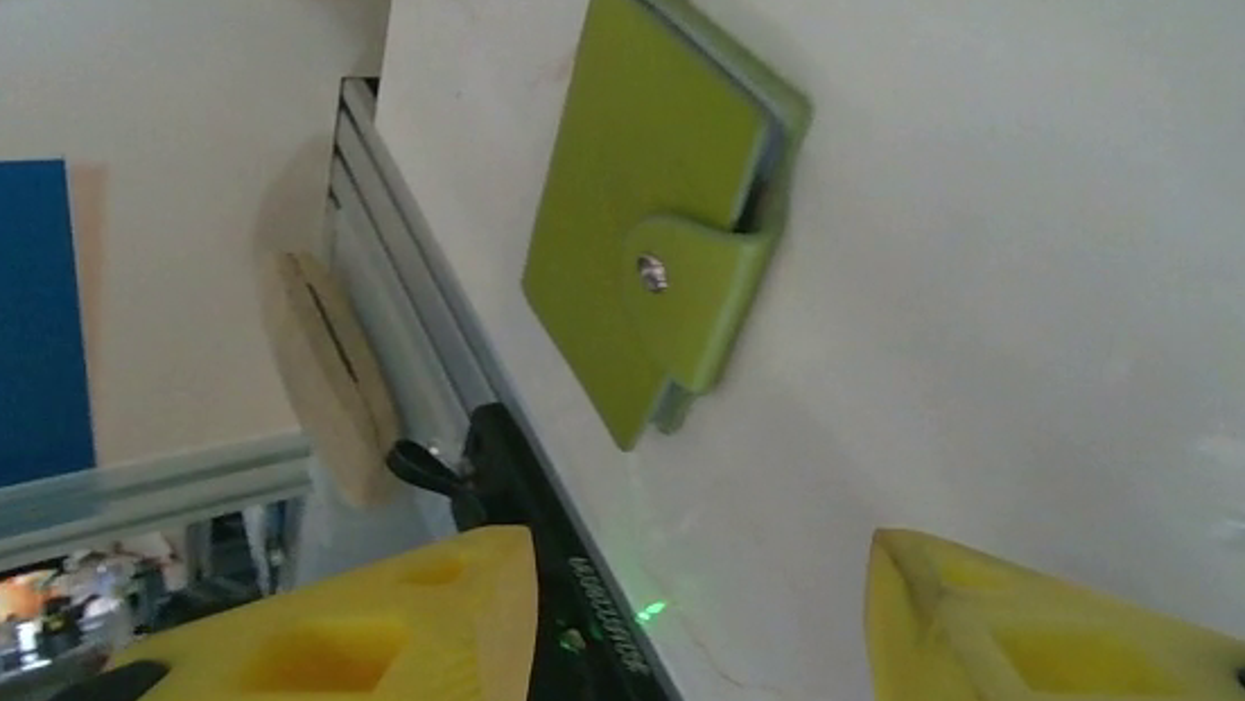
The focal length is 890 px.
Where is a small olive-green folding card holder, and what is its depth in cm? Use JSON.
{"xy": [665, 193], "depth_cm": 21.6}
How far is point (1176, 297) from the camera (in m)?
0.134
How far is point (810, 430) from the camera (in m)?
0.203
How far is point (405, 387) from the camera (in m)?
0.419
